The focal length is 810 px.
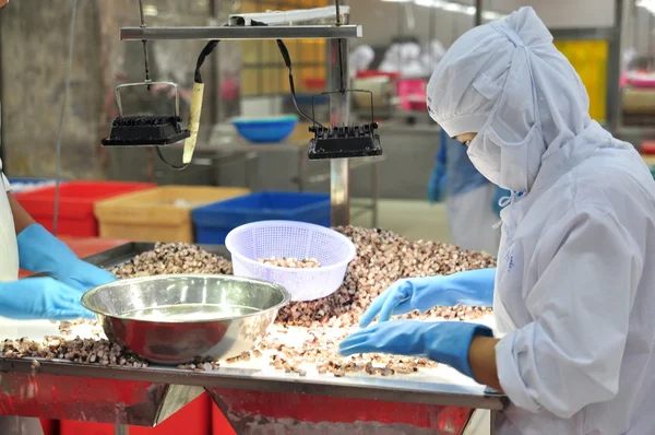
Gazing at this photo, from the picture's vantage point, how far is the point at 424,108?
652 centimetres

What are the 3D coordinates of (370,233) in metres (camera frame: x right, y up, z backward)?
(0.13, -0.05, -2.51)

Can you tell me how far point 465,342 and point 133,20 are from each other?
408 cm

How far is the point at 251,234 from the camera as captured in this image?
2283 millimetres

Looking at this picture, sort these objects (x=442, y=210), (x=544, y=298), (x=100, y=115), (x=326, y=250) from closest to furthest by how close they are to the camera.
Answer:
(x=544, y=298) < (x=326, y=250) < (x=100, y=115) < (x=442, y=210)

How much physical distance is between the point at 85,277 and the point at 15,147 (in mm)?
3101

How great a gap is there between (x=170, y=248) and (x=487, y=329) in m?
1.31

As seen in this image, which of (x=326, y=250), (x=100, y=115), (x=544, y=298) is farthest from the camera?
(x=100, y=115)

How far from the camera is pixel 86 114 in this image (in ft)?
15.9

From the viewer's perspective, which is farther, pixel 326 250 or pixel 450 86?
pixel 326 250

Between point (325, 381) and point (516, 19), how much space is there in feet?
2.61

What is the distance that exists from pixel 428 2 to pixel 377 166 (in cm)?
189

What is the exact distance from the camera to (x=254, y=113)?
6801mm

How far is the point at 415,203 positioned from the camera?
6.61 meters

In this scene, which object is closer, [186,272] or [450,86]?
[450,86]

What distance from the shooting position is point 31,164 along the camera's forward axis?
4898 millimetres

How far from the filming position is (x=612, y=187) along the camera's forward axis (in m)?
1.39

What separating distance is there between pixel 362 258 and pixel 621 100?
372cm

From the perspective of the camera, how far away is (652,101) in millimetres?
5461

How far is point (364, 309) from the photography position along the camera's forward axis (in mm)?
2051

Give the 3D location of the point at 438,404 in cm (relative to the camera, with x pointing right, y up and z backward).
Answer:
(21, -35, -152)

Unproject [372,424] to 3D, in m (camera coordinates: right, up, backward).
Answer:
(0.09, -0.40, -1.57)
